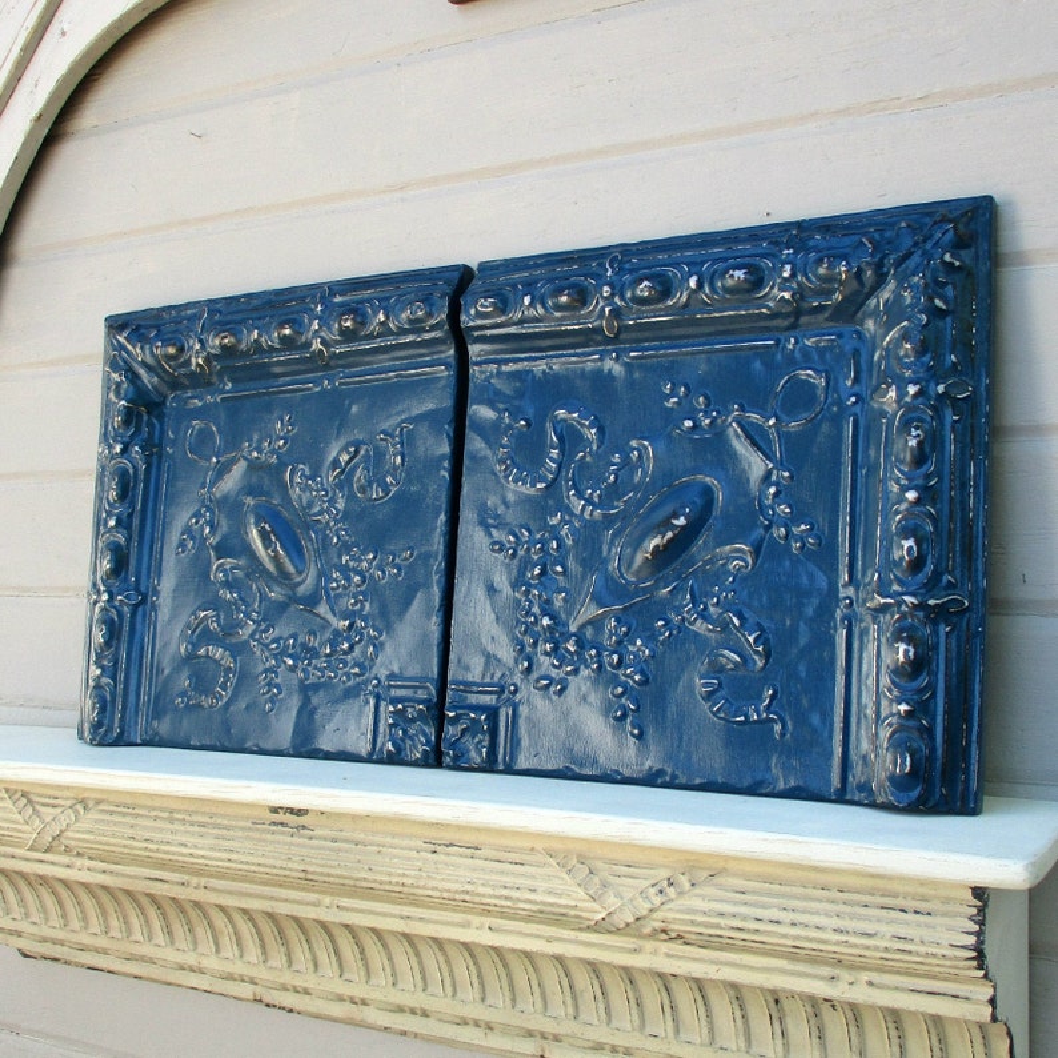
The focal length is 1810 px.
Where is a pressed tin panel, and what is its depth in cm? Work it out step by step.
Position in the image: (277, 520)
Edges: (237, 748), (317, 288)
Size in pixels = √((317 − 237)² + (748 − 288)²) = 467 px
True size ≈ 43.0 cm
Depth = focal length × true size / size in pixels = 1810 × 43.0 / 467 = 166.7 cm
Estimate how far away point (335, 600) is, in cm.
162.2
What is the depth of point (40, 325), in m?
1.904
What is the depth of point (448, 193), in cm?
167.0
